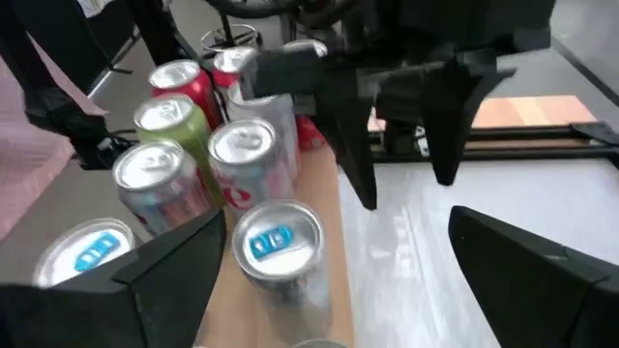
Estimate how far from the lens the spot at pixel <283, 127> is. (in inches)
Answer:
11.9
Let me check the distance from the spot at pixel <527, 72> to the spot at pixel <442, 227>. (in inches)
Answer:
86.2
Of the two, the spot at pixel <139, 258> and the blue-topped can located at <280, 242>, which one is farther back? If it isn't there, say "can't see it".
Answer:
blue-topped can located at <280, 242>
